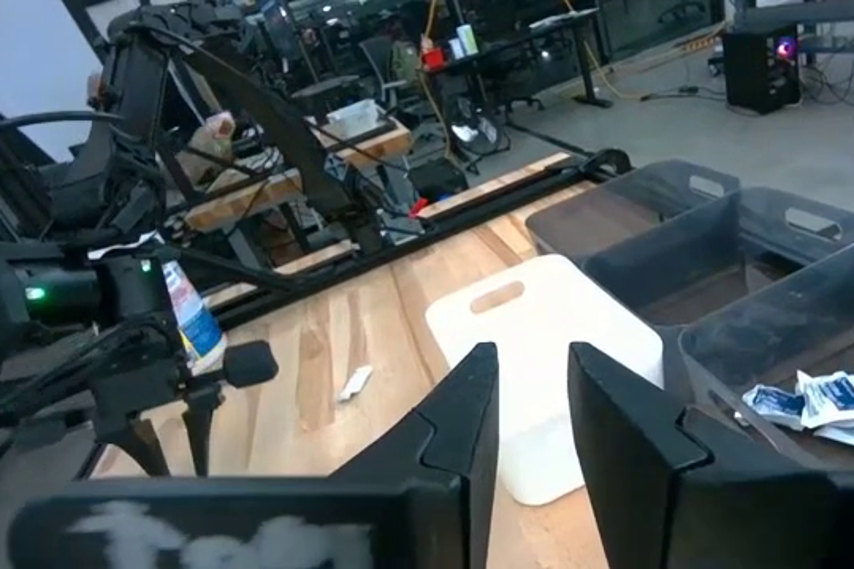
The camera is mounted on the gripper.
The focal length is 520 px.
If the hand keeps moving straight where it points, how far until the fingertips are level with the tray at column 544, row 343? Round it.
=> 0.32 m
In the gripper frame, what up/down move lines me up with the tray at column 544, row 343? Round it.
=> 0.16 m down
